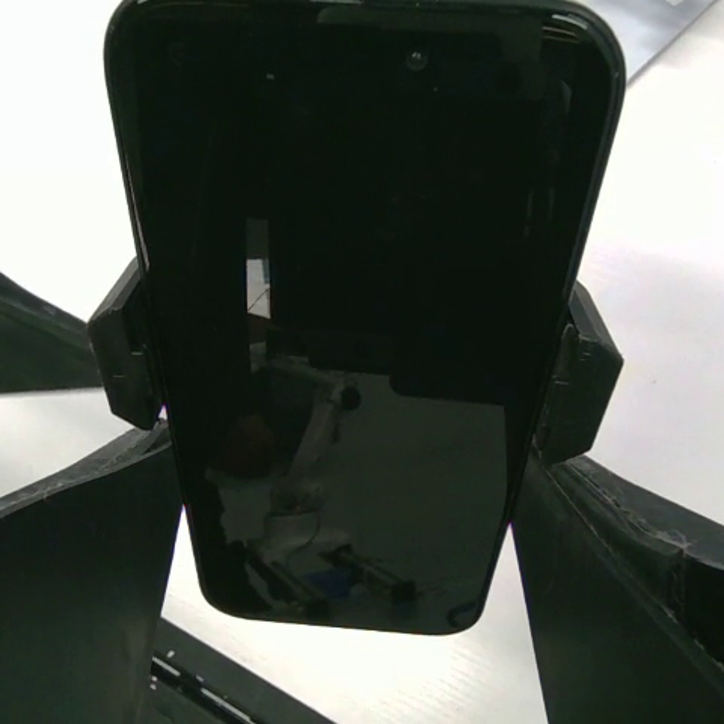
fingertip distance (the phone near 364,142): 75 millimetres
